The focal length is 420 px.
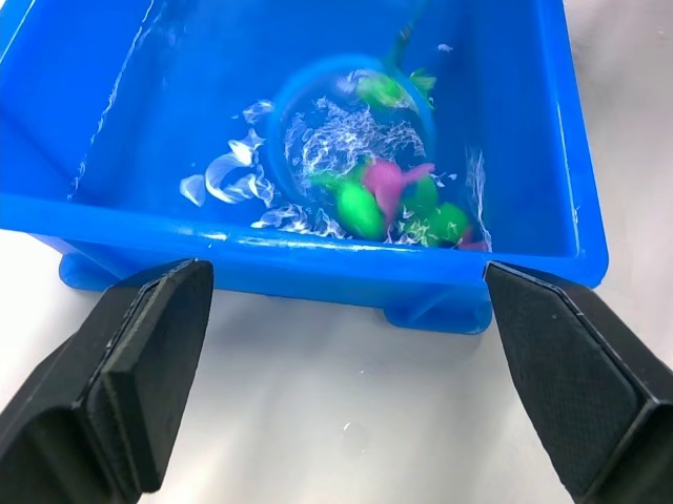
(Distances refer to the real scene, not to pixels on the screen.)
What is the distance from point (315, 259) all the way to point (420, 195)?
75 millimetres

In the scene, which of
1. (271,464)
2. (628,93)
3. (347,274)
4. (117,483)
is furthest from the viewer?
(628,93)

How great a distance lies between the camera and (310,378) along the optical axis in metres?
0.164

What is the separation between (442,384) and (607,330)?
10.7 centimetres

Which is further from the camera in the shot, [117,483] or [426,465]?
[426,465]

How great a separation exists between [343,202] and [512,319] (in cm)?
8.9

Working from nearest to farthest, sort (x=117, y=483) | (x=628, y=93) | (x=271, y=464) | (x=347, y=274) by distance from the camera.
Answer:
(x=117, y=483) → (x=347, y=274) → (x=271, y=464) → (x=628, y=93)

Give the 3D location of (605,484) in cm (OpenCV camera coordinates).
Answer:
(4.1, 3.5, 6.2)

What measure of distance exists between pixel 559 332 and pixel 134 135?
0.595 ft

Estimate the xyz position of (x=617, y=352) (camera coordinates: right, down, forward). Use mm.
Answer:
(42, 15, 61)

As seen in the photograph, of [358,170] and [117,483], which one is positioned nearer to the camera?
[117,483]

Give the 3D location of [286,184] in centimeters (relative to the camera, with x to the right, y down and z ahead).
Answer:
(-2.0, -2.9, 17.2)

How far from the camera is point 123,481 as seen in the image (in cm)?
6.3

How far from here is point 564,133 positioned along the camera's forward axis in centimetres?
12.7

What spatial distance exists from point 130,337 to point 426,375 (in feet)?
0.424

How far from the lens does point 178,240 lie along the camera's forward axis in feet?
0.361

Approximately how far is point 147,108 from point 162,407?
0.161 meters

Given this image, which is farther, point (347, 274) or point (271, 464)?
point (271, 464)

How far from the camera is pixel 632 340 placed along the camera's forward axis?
0.064 meters

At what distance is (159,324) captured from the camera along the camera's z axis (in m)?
0.067

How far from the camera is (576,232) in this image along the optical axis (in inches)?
4.56

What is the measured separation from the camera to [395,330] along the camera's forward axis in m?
0.171

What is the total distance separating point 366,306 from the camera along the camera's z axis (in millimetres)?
169
